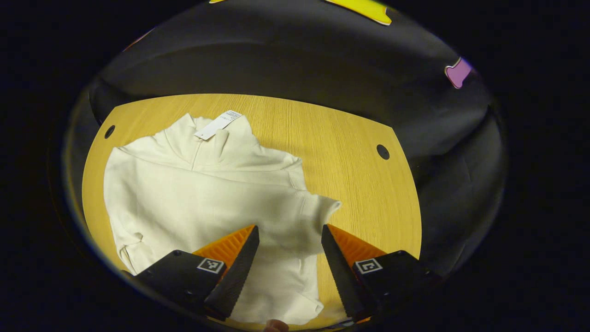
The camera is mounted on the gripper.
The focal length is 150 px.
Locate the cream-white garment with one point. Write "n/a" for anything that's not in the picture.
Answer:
column 193, row 198
